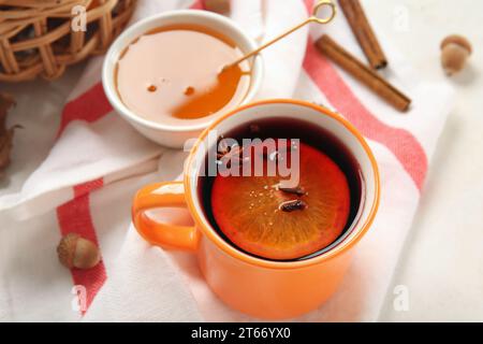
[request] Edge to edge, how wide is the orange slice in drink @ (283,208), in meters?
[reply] 0.061 m
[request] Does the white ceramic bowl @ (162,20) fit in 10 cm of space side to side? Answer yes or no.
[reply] yes
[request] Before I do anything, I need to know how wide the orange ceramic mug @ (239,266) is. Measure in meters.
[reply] 0.095 m
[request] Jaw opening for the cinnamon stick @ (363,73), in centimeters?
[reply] 0.8 cm
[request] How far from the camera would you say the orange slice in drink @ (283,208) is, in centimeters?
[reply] 45.0 cm
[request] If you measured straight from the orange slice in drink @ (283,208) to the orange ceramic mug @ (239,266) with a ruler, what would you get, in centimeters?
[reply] 3.3 cm
